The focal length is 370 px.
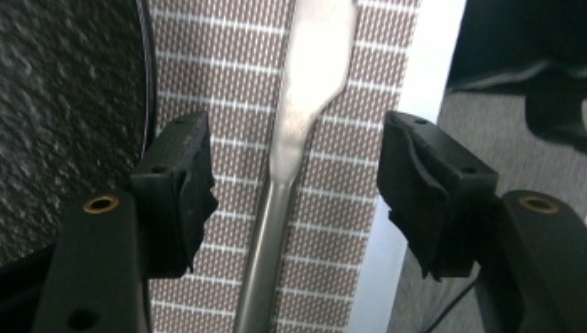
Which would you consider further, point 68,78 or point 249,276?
point 249,276

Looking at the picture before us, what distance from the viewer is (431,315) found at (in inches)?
30.61

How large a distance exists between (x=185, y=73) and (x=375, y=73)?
63mm

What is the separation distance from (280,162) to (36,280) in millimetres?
77

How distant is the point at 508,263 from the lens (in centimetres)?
6.8

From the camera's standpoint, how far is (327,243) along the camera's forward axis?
13.6 centimetres

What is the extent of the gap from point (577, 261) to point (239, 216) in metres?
0.10

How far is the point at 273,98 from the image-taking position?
0.402 feet

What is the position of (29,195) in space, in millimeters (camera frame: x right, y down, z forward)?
(-88, 10, 115)

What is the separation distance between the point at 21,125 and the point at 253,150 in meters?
0.07

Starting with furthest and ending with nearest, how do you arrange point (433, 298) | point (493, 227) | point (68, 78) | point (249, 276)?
1. point (433, 298)
2. point (249, 276)
3. point (68, 78)
4. point (493, 227)

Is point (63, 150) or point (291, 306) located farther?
point (291, 306)

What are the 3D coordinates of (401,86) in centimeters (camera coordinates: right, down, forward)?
(3.6, -2.7, 12.3)

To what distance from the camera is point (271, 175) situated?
12.7 centimetres

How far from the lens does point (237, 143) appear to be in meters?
0.12

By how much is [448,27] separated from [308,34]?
4.5 cm

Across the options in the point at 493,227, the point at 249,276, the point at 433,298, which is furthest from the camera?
the point at 433,298

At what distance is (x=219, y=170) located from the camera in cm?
12.7

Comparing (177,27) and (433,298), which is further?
(433,298)

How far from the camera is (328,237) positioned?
0.445ft

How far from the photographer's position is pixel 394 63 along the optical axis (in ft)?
0.40

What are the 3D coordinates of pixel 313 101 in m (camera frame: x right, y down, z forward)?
(0.007, -0.022, 0.122)
